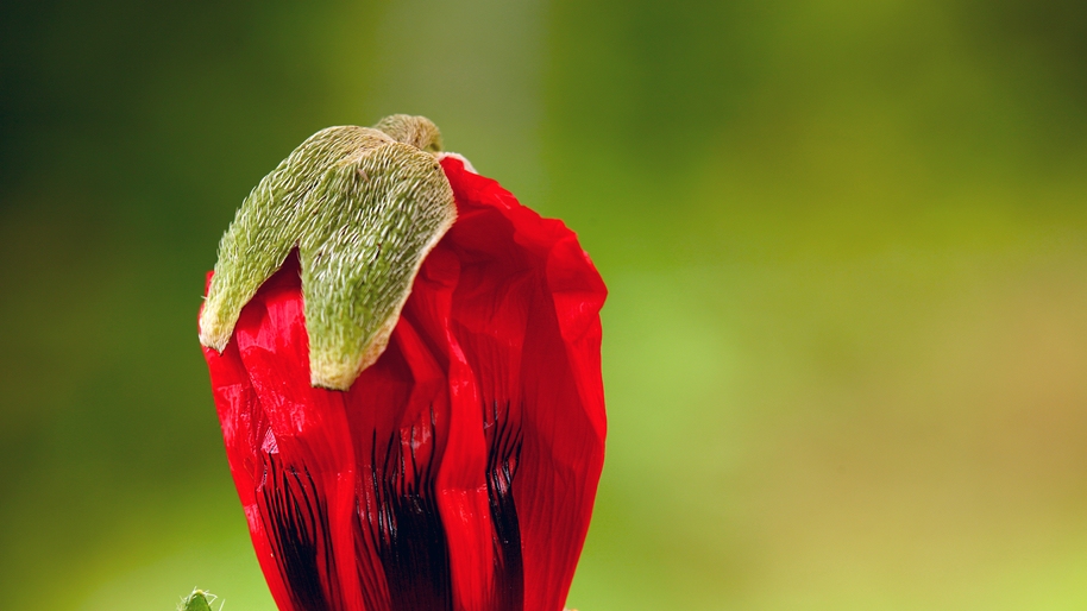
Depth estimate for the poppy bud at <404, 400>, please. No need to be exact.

About 5in.

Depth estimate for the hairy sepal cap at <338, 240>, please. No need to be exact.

About 5in.

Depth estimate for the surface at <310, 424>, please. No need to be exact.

About 5in.

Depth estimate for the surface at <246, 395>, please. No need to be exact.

About 6in.

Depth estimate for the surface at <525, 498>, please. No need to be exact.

About 6in.

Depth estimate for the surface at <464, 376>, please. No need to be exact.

About 5in.

